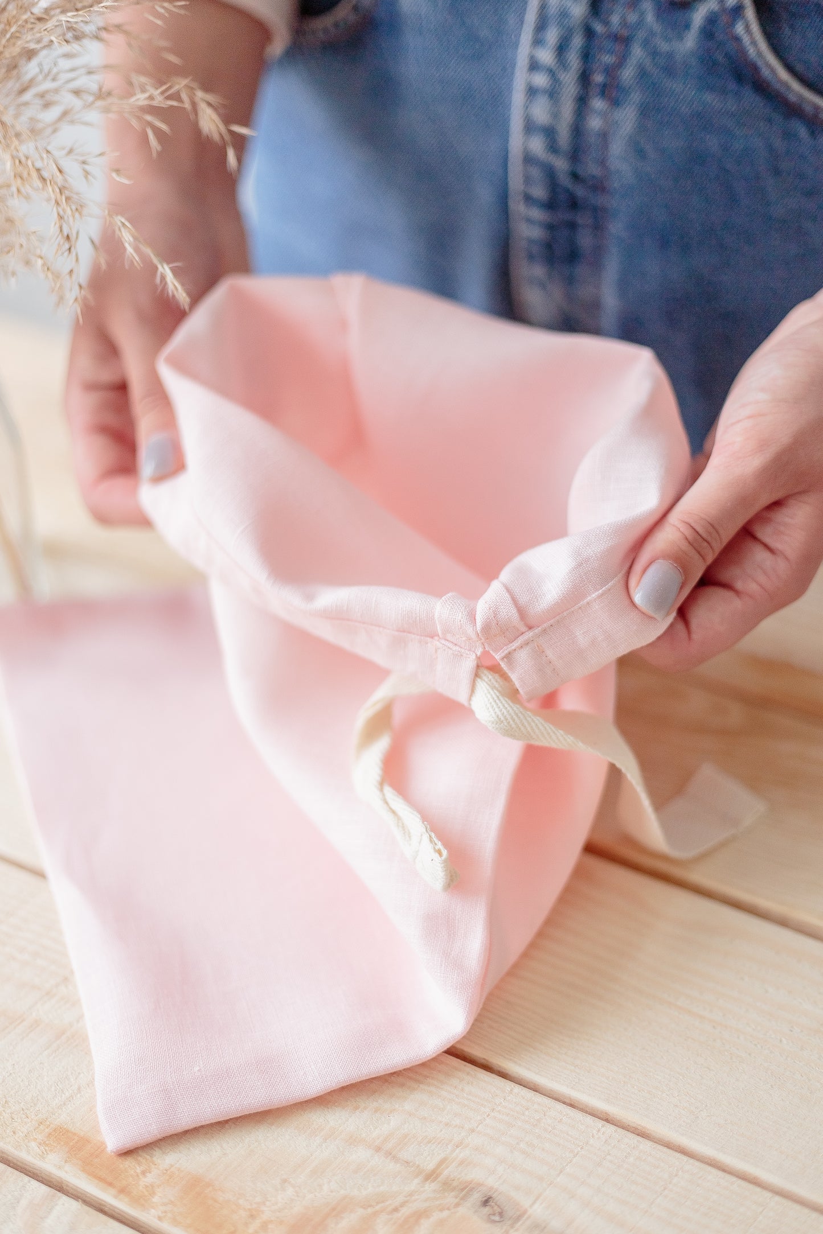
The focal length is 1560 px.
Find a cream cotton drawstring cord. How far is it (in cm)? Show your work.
Position in the image: (552, 729)
Edges: (356, 748), (762, 811)
Size in pixels = √((762 − 356)² + (811 − 748)²) = 411 px
True size ≈ 14.0 cm
Depth = focal length × true size ÷ size in pixels = 1560 × 14.0 ÷ 411 = 53.1 cm
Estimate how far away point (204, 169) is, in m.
0.66
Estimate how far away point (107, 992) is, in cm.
51.2
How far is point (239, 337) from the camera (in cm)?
59.2
